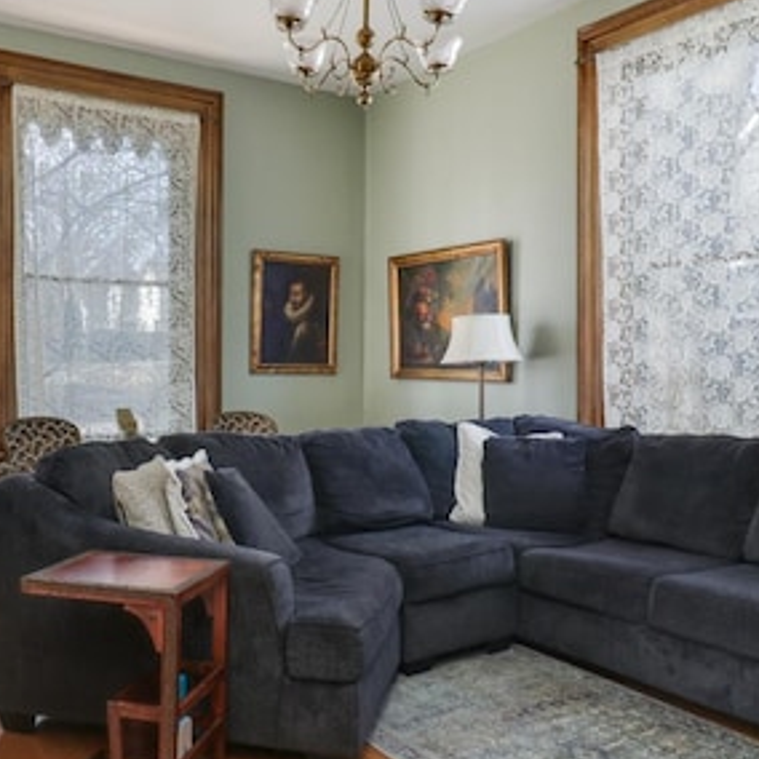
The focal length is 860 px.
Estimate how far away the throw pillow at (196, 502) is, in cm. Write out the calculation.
Edge pixels: (196, 451), (226, 543)
Real size ≈ 33.4 cm
Size in pixels = sqrt((226 - 196)^2 + (543 - 451)^2) = 97 px
Distance = focal length * real size / size in pixels = 860 * 33.4 / 97 = 296.1 cm
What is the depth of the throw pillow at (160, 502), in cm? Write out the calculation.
Edge pixels: (158, 456), (186, 538)
Real size ≈ 28.2 cm
Size in pixels = sqrt((186 - 158)^2 + (538 - 456)^2) = 87 px
Distance = focal length * real size / size in pixels = 860 * 28.2 / 87 = 278.8 cm
